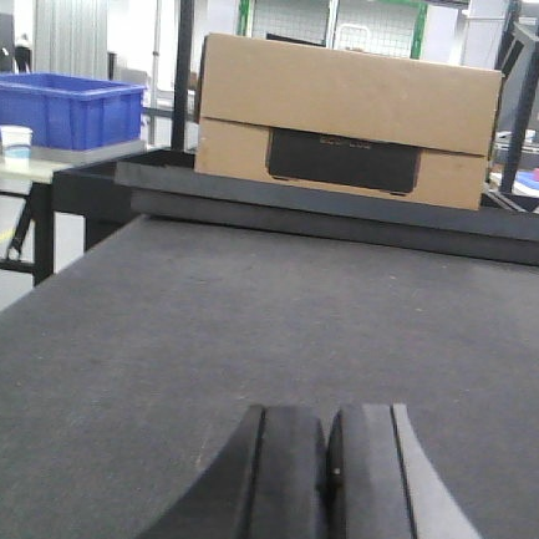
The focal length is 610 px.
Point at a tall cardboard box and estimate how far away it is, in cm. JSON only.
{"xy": [309, 117], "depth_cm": 94.2}
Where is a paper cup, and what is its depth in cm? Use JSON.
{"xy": [15, 137], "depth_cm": 139.6}
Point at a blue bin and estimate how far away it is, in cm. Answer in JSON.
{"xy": [74, 112], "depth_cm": 146.2}
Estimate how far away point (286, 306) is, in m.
0.675
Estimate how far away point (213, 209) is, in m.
0.958
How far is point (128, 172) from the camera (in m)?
0.941
